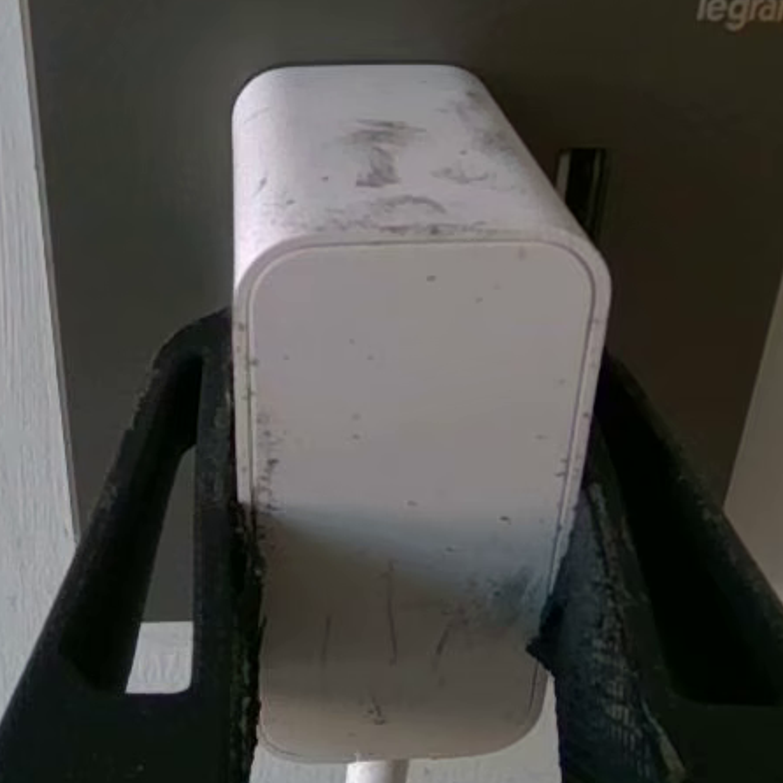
1. In a horizontally flipped copy of this photo, is the dark grey wall socket to the left or right of the adapter?
a: left b: right
b
2. If you slide a sheet of paper down over the printed photo from its top edge, which of the dark grey wall socket or the adapter gets hidden first?
a: the adapter b: the dark grey wall socket
b
3. If the image is cropped to the columns between its left edge and the adapter's center, is the dark grey wall socket's center inside the crop?
a: yes b: no
a
